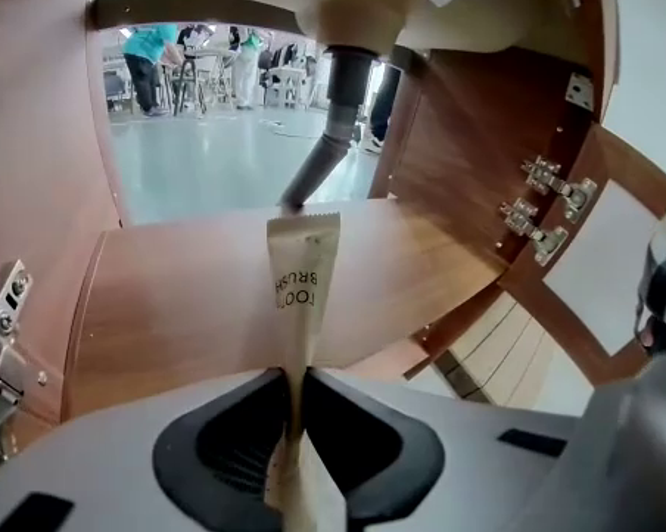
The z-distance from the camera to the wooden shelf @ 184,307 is 152 millimetres.
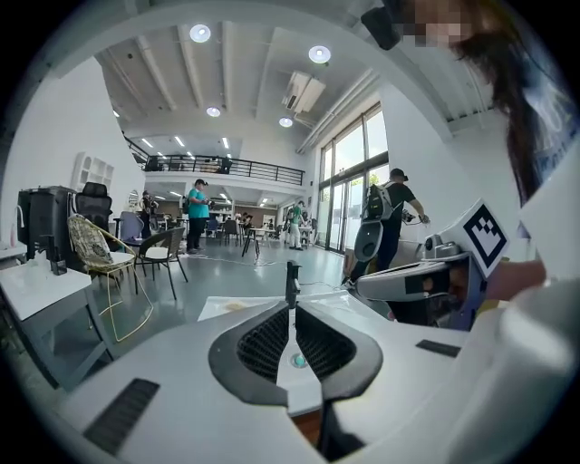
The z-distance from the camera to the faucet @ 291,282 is 450 millimetres.
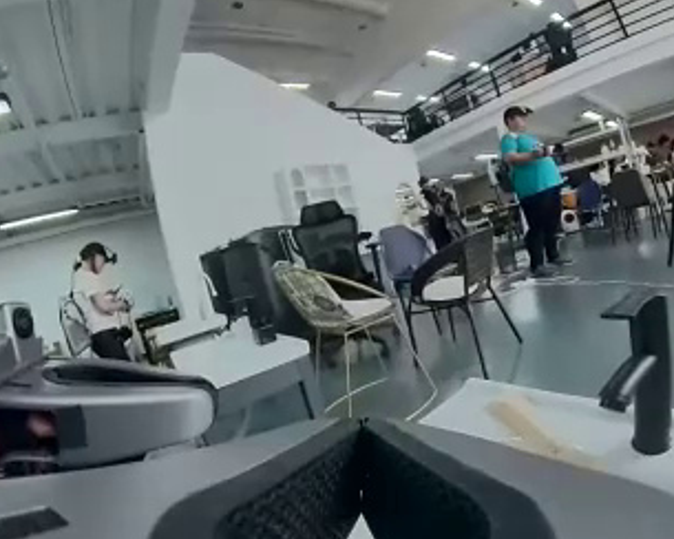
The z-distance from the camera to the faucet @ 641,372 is 227 millimetres.
